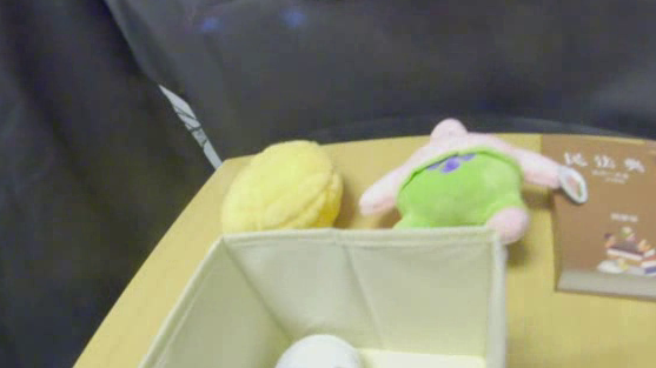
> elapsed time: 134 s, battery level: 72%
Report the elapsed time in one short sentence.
The elapsed time is 134 s.
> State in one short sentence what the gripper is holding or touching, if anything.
No gripper is visible, and nothing is seen being held.
> Tell me the distance from the viewpoint to the yellow plush @ [282, 188]. Answer in centimetres. No need to be exact.
Around 46 centimetres.
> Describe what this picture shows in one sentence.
A pale open box with a white rounded object inside sits on a light wooden table, with a yellow plush, a pink and green plush toy and a brown book behind it and dark fabric in the background.
> Give the depth of the spot at [507, 167] relative to the camera. Answer in centimetres. No need to be exact.
Around 35 centimetres.
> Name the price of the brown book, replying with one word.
Unknown
